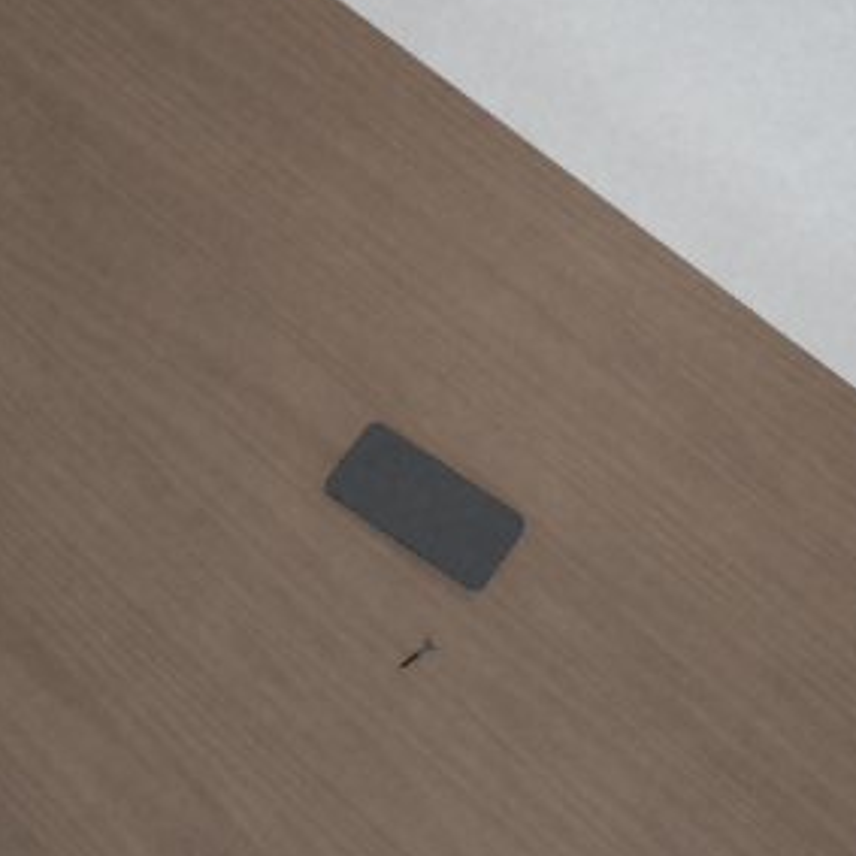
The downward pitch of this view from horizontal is 68 degrees.
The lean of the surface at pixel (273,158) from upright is 90 degrees.
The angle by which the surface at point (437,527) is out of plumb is 90 degrees.
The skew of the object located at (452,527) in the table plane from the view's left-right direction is 35 degrees.
